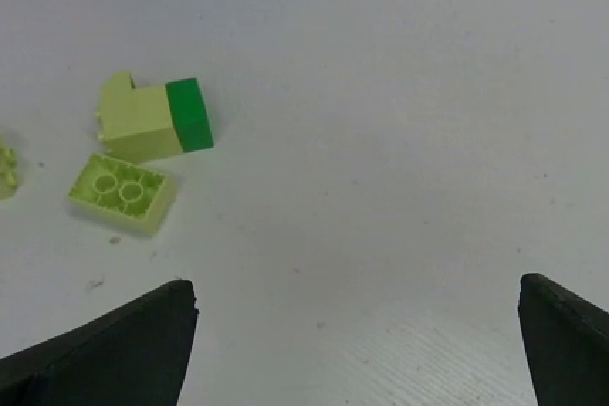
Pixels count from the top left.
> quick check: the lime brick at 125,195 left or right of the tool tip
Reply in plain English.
From what I can see, left.
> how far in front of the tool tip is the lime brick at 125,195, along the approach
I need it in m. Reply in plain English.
About 0.13 m along the axis.
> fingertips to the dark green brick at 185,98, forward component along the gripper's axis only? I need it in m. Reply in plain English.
About 0.19 m.
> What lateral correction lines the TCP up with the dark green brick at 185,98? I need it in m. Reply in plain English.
0.11 m to the left or so.
